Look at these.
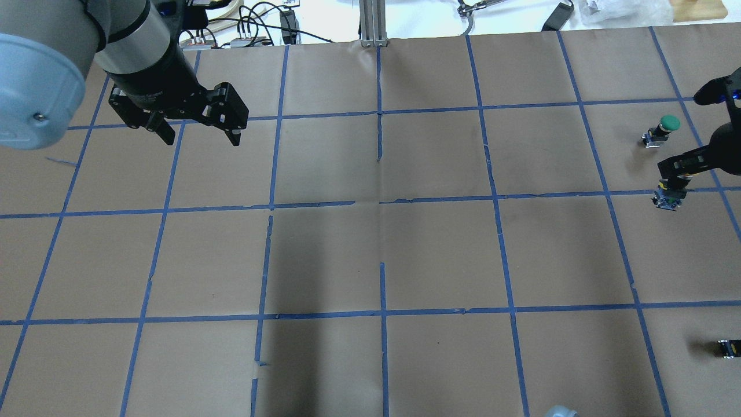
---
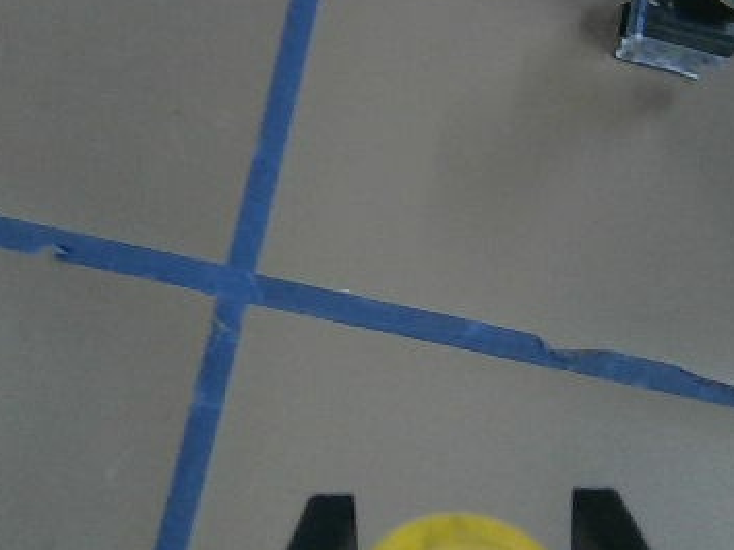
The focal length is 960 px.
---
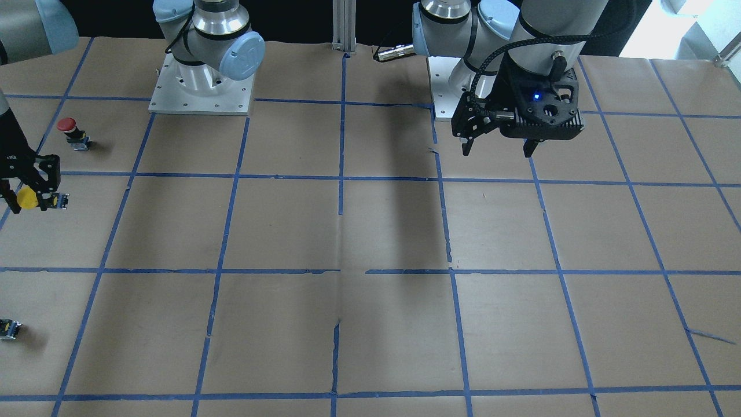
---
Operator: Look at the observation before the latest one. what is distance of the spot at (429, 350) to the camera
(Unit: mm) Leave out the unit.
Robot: 324
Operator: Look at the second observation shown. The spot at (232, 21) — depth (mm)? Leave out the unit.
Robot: 327
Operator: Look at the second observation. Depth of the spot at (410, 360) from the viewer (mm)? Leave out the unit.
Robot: 323
